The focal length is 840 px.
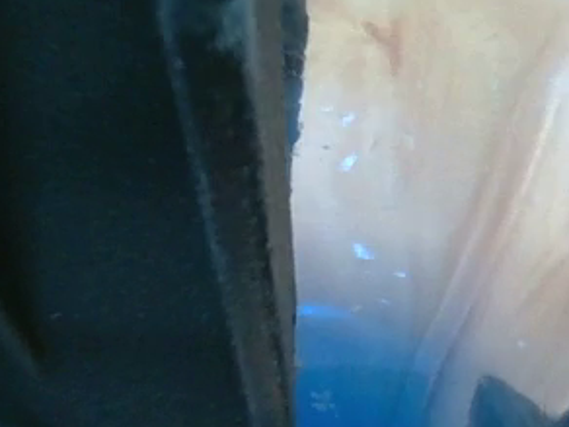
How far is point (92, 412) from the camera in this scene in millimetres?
72

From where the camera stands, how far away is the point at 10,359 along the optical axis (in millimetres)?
66

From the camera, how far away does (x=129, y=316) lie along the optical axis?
0.059 metres

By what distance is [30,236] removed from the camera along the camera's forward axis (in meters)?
0.053

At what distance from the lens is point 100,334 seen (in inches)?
2.41

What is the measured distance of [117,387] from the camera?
6.7cm

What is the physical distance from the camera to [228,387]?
6.6 centimetres

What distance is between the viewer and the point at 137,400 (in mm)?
69
